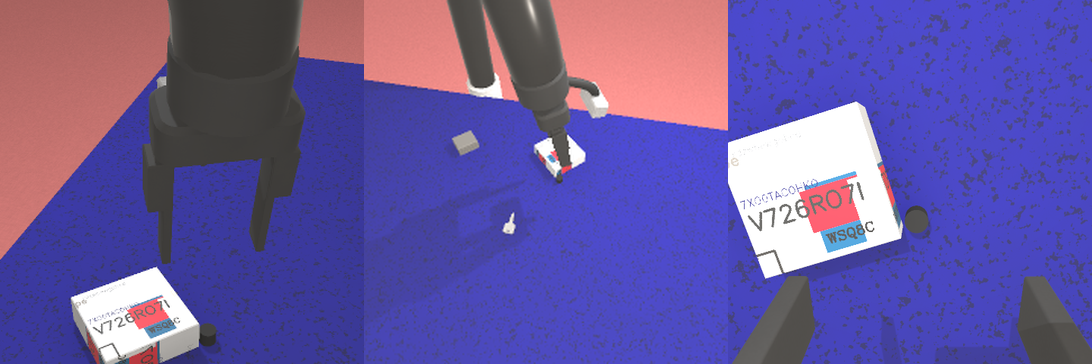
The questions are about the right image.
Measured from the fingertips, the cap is 93 mm away.
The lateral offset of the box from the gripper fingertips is 59 mm to the left.
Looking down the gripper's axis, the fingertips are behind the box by 80 mm.
